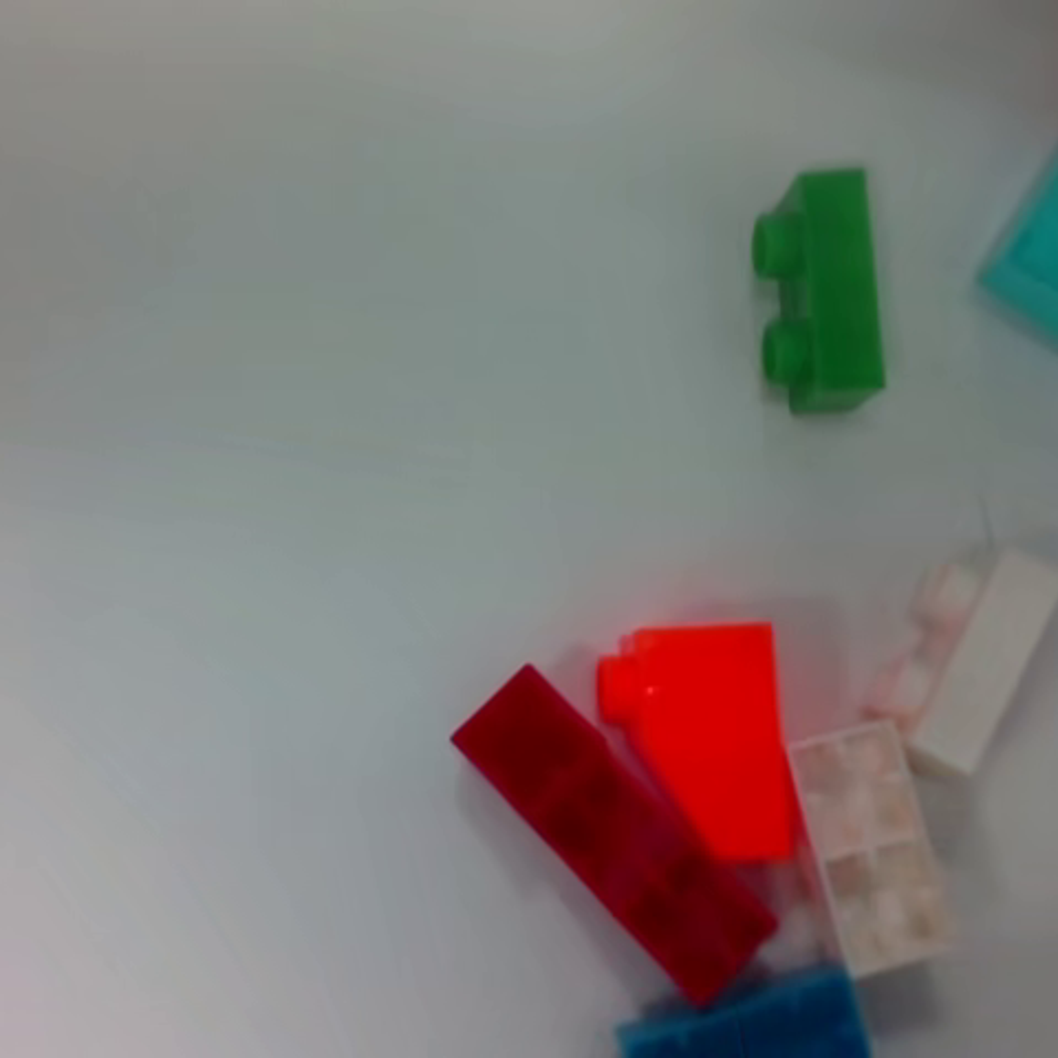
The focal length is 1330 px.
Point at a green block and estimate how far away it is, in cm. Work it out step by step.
Pixel: (814, 247)
Edges: (805, 175), (828, 410)
Apparent size = √((828 − 805)² + (410 − 175)²) = 236 px
Real size ≈ 3.3 cm
Depth = focal length × real size ÷ apparent size = 1330 × 3.3 ÷ 236 = 18.6 cm
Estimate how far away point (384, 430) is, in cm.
19.5
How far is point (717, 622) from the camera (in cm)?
19.4
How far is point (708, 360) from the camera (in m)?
0.20
